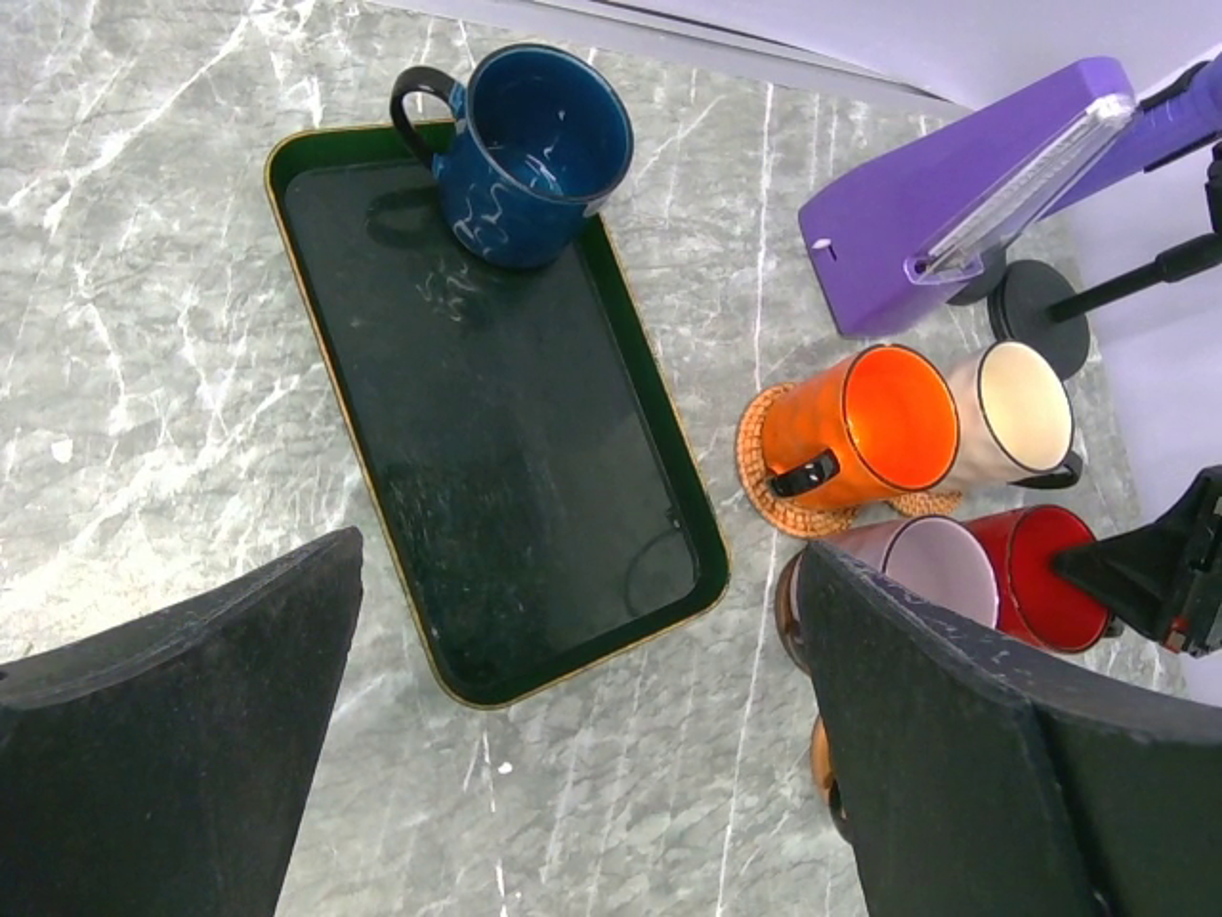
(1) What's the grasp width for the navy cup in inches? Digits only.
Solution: 4.1
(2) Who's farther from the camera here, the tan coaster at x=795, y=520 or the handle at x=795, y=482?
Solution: tan coaster
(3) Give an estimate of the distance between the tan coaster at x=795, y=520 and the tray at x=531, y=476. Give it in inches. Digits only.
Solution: 7.0
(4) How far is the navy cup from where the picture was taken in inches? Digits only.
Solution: 17.3
